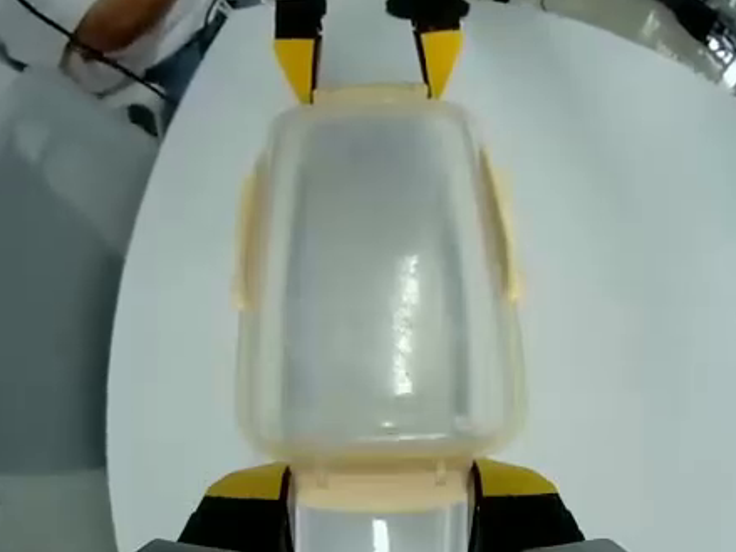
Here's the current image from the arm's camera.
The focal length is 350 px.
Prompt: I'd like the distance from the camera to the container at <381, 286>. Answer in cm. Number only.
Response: 18

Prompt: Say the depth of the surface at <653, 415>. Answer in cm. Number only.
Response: 19

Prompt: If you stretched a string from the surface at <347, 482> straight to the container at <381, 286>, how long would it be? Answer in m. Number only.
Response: 0.10

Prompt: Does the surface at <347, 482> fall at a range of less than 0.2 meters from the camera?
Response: Yes.

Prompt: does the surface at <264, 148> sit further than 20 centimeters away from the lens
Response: Yes.

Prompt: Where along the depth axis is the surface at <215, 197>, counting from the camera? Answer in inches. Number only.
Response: 10

